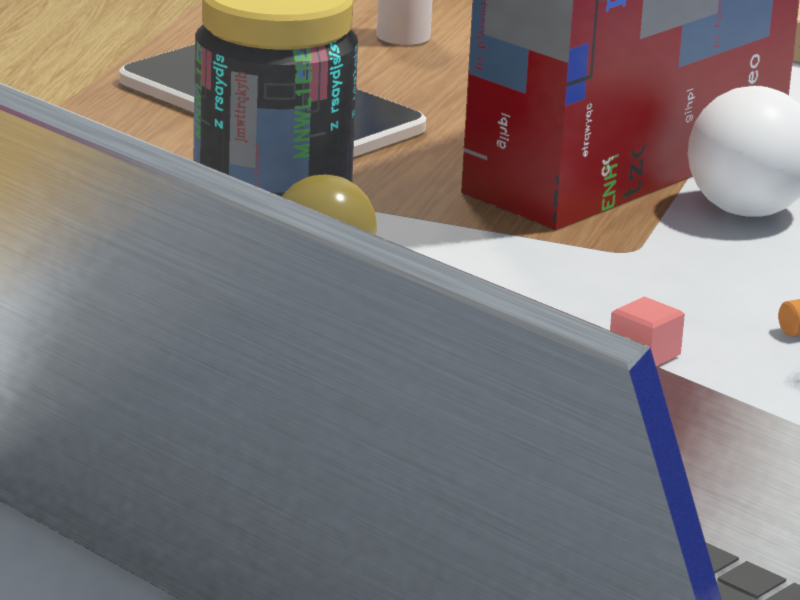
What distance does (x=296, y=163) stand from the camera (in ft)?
3.785

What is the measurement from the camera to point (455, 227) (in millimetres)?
1185

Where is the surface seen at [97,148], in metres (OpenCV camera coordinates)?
(-0.077, -0.039, 0.703)

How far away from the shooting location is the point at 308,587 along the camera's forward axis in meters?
0.813

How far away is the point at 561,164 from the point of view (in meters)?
1.173

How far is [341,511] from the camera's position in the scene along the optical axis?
757mm

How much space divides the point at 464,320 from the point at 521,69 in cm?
55.1

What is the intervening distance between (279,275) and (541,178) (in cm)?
51.1

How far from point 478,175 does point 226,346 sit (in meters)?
0.487

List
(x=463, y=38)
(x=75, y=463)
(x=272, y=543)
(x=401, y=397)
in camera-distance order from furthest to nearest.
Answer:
1. (x=463, y=38)
2. (x=75, y=463)
3. (x=272, y=543)
4. (x=401, y=397)

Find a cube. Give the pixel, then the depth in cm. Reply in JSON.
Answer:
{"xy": [651, 326], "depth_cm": 105.6}

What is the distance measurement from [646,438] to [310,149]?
21.86 inches

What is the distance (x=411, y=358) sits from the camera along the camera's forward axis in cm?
66.5

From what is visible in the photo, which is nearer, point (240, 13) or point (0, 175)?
point (0, 175)

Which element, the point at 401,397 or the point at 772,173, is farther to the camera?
the point at 772,173

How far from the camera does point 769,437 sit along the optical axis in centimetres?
99.1

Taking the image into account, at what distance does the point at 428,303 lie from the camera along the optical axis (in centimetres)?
64.0

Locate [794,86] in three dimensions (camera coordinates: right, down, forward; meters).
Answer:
(0.195, -0.106, 1.369)
